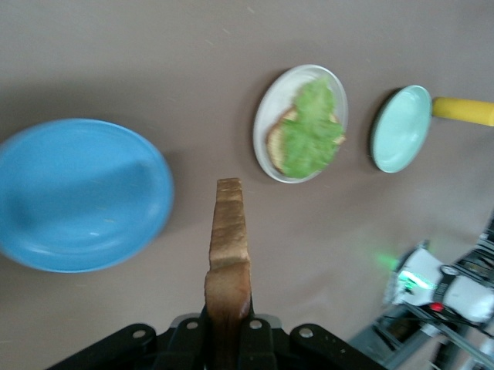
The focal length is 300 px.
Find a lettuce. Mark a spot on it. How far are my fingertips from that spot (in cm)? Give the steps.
Where the fingertips would meet: pixel (230, 301), depth ~ 16.4 cm
Lettuce: pixel (309, 135), depth ~ 50.4 cm
Ahead = object depth - fingertip depth = 50.4 - 16.4 = 34.0 cm
Right of the fingertips ~ 11.2 cm
Down from the fingertips ~ -15.2 cm
Total distance = sqrt(ahead**2 + right**2 + down**2) = sqrt(34.0**2 + 11.2**2 + (-15.2)**2) = 38.9 cm
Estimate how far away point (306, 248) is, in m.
0.681
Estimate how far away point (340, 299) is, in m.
0.866
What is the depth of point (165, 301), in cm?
51.2
